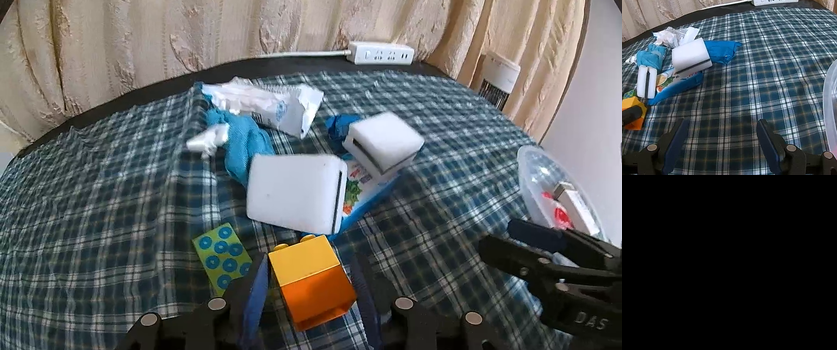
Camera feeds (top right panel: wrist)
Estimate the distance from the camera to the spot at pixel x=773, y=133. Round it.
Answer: 3 inches
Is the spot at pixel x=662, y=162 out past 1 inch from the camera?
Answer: Yes
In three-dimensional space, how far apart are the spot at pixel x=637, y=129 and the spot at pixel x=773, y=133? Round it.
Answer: 7 inches
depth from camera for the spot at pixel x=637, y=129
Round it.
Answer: 6 inches
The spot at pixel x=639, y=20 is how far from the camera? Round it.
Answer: 17 inches
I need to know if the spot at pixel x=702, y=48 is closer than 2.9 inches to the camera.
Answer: No
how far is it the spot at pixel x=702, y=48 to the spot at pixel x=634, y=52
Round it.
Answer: 14 inches
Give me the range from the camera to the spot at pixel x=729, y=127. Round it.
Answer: 6 inches
